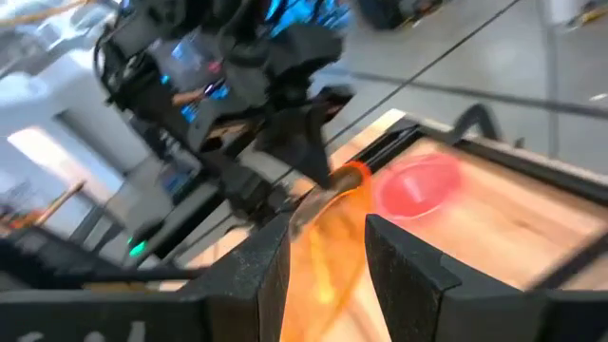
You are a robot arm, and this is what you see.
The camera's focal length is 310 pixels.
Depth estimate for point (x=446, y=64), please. 2.69 m
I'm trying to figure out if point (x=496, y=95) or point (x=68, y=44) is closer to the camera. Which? point (x=496, y=95)
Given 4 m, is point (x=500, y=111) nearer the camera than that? yep
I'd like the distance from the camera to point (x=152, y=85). 0.51 m
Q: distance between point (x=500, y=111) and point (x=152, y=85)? 1.98 m
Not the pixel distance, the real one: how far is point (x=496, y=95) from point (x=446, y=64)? 0.85 m
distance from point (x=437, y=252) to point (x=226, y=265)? 0.05 m
